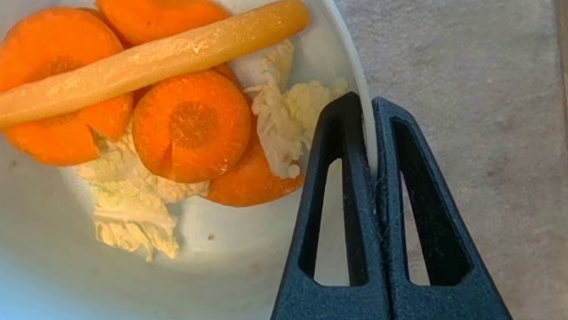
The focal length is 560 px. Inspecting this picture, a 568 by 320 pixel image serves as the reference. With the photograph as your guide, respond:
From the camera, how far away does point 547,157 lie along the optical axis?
0.770 meters

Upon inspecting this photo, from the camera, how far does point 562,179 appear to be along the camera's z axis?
769mm

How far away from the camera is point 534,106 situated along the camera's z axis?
0.771 m

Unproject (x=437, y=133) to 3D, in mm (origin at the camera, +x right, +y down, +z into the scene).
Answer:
(221, -38, 778)

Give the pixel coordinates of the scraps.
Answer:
(148, 96)

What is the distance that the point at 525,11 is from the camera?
2.527 feet

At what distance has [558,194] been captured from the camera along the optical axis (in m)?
0.769

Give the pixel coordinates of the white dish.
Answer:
(18,268)

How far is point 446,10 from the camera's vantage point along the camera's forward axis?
778 millimetres

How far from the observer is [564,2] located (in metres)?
0.768

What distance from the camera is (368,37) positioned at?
76.6 cm

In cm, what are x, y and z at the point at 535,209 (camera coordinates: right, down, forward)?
(36.2, 7.1, 77.2)
